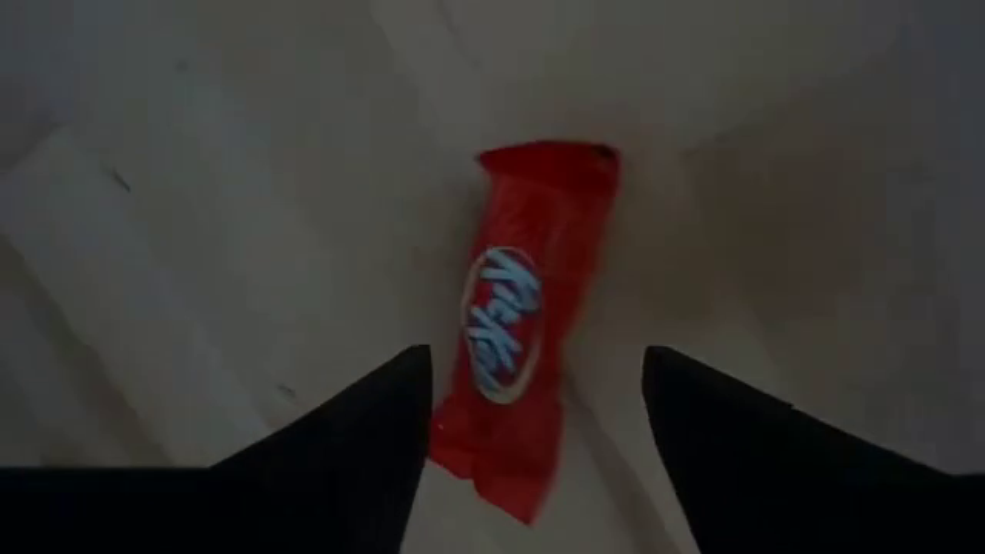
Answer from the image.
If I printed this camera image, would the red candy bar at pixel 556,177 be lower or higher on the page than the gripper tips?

Higher

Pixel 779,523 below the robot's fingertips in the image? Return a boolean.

True

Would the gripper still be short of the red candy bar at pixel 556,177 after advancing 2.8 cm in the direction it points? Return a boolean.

False

